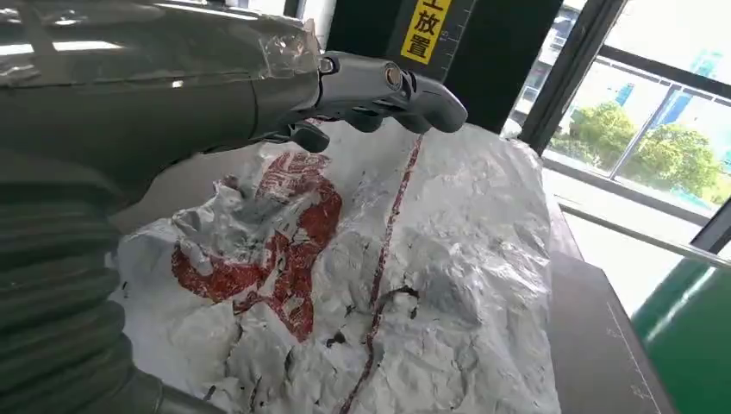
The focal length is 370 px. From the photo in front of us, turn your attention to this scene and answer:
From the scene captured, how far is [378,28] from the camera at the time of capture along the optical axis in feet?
0.773
